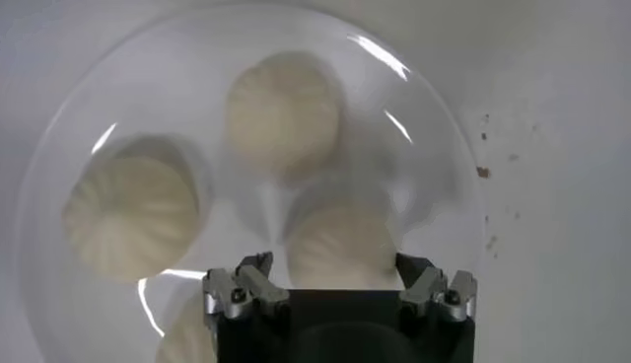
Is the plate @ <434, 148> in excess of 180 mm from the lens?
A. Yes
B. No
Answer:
A. Yes
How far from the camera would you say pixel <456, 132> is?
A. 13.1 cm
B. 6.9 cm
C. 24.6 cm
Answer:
C. 24.6 cm
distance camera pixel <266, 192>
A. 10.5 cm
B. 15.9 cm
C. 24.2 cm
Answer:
C. 24.2 cm
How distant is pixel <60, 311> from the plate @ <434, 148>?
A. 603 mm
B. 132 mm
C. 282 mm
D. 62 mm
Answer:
C. 282 mm
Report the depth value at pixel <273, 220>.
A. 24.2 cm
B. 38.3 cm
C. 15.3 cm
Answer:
A. 24.2 cm
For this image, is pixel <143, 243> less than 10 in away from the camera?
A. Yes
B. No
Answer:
A. Yes
